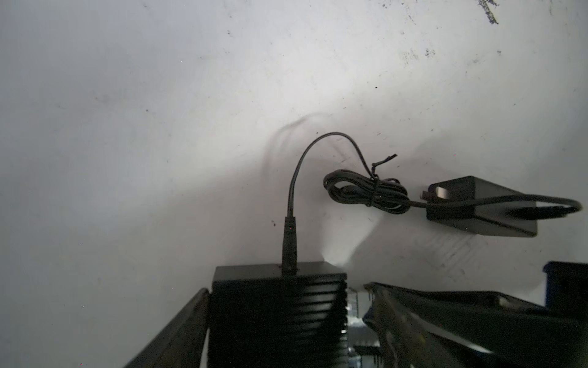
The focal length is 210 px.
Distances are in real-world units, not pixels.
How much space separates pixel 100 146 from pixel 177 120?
44 mm

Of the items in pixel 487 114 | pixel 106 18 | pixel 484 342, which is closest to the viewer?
pixel 484 342

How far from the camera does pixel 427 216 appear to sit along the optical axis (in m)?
0.148

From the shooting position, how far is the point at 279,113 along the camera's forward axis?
14.4 centimetres

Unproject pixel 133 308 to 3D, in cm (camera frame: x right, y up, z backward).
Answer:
(-8.4, -6.4, -10.9)

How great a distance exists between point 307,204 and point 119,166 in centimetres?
11.3

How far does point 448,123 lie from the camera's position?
17.4cm

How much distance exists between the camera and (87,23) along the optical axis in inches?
5.16

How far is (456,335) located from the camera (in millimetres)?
88

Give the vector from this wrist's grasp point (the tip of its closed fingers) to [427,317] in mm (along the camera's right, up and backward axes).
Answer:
(64, -9, -2)

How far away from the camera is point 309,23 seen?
164 millimetres

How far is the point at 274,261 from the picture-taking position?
0.127 m

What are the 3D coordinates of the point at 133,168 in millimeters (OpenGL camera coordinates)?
(-92, 6, -120)

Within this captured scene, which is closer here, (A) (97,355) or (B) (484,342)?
(B) (484,342)

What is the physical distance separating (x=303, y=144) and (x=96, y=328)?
14.7cm

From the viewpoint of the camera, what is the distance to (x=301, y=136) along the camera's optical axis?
5.69 inches

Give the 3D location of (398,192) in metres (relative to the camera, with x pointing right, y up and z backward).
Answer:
(0.070, -0.008, -0.137)

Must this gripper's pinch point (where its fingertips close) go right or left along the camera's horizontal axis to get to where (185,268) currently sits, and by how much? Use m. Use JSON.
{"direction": "left", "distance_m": 0.060}

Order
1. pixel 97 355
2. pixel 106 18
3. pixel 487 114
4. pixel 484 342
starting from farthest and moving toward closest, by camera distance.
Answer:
pixel 487 114 → pixel 106 18 → pixel 97 355 → pixel 484 342

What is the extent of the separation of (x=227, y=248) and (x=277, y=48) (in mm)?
136

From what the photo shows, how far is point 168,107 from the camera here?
0.131 metres

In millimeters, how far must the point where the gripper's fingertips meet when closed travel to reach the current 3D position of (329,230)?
53

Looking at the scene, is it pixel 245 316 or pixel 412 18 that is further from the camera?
pixel 412 18

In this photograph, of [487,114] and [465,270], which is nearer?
[465,270]

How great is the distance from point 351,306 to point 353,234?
0.041 meters

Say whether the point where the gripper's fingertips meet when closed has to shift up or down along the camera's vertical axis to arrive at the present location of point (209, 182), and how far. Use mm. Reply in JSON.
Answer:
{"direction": "up", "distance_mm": 49}

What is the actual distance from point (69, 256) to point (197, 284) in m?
0.065
